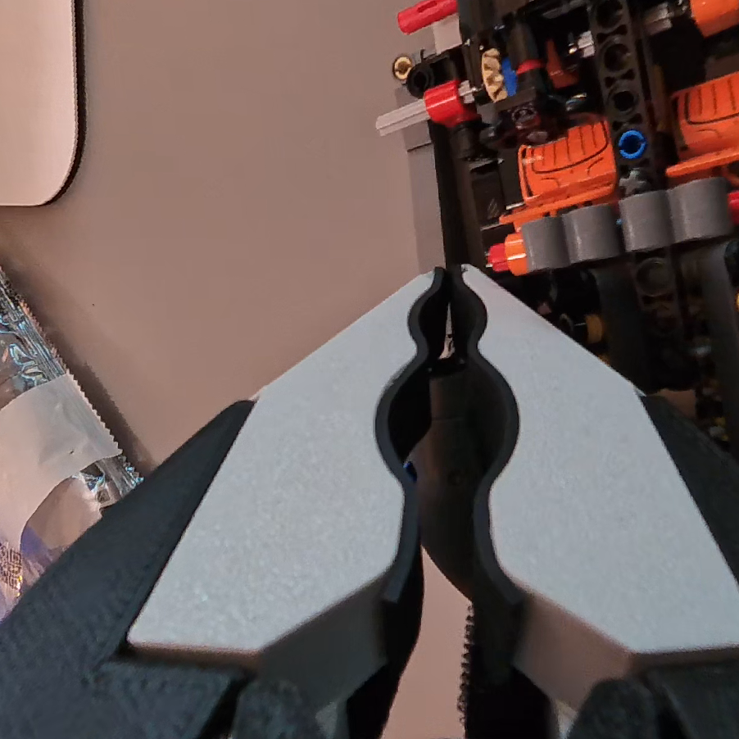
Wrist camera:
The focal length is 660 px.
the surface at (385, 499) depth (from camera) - 80 mm
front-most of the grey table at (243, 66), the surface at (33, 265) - the grey table at (243, 66)
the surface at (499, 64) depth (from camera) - 124 mm
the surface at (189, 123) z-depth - 226 mm
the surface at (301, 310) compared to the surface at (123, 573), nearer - the surface at (123, 573)
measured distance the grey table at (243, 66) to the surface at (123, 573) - 178 mm
